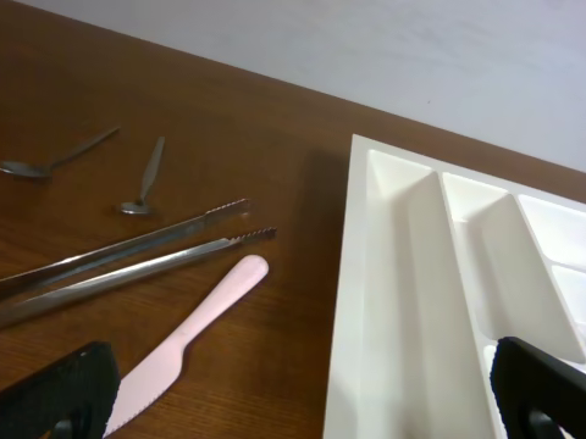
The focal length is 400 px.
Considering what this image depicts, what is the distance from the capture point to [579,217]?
1.296ft

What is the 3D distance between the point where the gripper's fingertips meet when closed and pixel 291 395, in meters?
0.164

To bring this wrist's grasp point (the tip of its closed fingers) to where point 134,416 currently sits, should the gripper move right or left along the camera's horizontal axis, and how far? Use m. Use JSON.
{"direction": "left", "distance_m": 0.087}

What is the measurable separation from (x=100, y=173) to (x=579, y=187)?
2.037 feet

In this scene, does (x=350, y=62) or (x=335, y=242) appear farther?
(x=350, y=62)

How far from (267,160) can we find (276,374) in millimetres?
239

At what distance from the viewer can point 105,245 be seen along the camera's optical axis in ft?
0.969

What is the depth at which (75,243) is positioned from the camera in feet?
0.952

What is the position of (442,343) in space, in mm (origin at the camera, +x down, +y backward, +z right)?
(84, -265, 102)

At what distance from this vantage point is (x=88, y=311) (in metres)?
0.253

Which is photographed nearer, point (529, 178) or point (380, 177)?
point (380, 177)

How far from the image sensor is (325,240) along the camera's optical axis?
0.352 meters

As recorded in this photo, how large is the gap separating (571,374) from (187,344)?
221mm

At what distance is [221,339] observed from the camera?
0.850ft

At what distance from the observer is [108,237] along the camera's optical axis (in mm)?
301

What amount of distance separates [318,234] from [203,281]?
11.3 centimetres

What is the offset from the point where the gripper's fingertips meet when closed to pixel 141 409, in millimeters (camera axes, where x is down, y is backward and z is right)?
(69, -121, -85)

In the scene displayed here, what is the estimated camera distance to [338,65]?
565 mm

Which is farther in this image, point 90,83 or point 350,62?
point 350,62

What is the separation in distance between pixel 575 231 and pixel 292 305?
12.78 inches

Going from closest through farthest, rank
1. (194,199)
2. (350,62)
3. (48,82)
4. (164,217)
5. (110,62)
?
(164,217) → (194,199) → (48,82) → (110,62) → (350,62)

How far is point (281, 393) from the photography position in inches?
9.50

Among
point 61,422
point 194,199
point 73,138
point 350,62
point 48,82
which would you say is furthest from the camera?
point 350,62

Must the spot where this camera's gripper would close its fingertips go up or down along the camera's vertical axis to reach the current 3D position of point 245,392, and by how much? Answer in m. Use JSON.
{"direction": "down", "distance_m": 0.069}

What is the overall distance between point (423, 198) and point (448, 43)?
0.269 m

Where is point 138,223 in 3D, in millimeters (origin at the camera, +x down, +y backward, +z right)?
(3, -317, -122)

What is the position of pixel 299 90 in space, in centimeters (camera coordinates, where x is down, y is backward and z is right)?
(-18.7, -57.6, 1.0)
